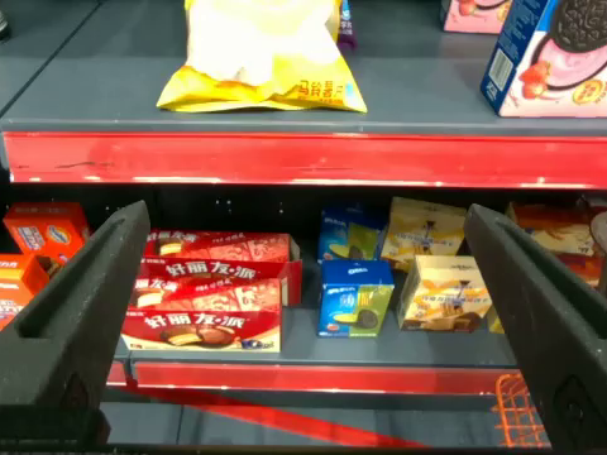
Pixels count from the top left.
Is the point at (200, 248) further away from the camera than the point at (176, 99)? True or false? Answer: true
How far is the point at (103, 158) from me, looking through this camera? Answer: roughly 32.7cm
Please report the distance between the lens and the point at (496, 127). Answer: roughly 33.1cm
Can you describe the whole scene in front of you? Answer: I'm facing dark store-style shelves with red front edges, stocked with packaged snacks. The lower shelf holds red, blue, yellowish and orange boxes, while a yellow bag and a blue and pink box sit on the shelf above. Two dark gripper fingers reach in from the left and right sides.
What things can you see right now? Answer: Snack boxes, a yellow bag, shelves with red edges, an orange wire or mesh item, and gripper fingers.
Estimate the camera's range to the yellow chip bag at (262, 57). Answer: roughly 30.7cm
